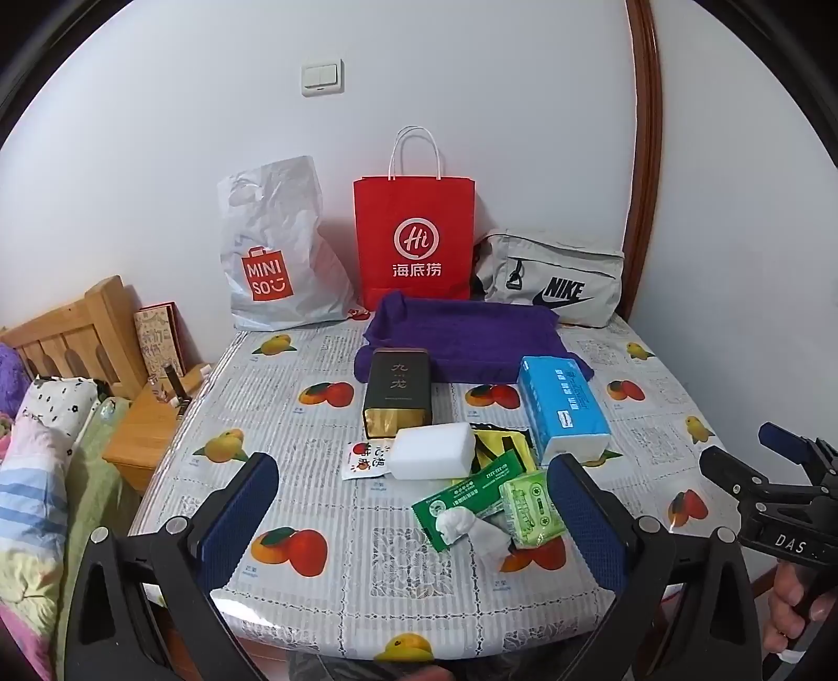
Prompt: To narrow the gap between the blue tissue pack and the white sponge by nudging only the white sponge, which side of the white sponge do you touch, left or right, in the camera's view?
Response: left

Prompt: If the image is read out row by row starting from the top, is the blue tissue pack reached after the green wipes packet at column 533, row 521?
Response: no

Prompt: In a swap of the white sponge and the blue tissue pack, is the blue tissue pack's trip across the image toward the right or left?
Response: left

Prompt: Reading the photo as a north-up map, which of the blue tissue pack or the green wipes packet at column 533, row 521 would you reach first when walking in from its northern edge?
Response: the blue tissue pack

